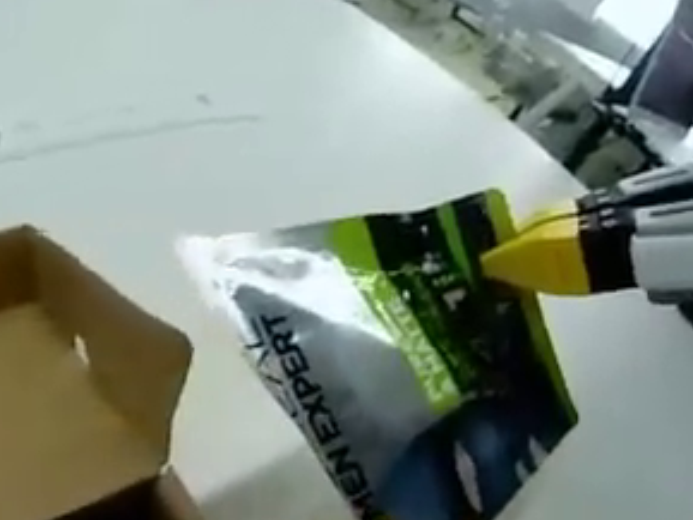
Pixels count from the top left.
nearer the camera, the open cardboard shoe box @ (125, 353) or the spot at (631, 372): the open cardboard shoe box @ (125, 353)
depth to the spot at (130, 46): 0.480 metres
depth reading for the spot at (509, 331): 0.212 metres
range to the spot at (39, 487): 0.113 metres
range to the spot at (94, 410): 0.150 metres
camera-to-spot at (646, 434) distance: 0.355 metres
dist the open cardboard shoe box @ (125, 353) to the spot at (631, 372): 0.426 metres
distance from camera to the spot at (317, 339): 0.150 metres
